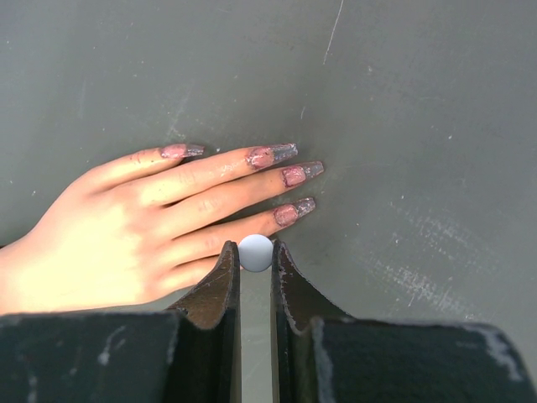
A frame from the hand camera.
### Where in 3D space is the nails, relative to the camera? Use the camera axes x right, y down, z forward and give the answer in millimeters.
(14, -15, 175)

### Using the camera axes x right, y down, z forward, what are the x, y, z coordinates of the white ball in millimeters?
(-5, 20, 131)

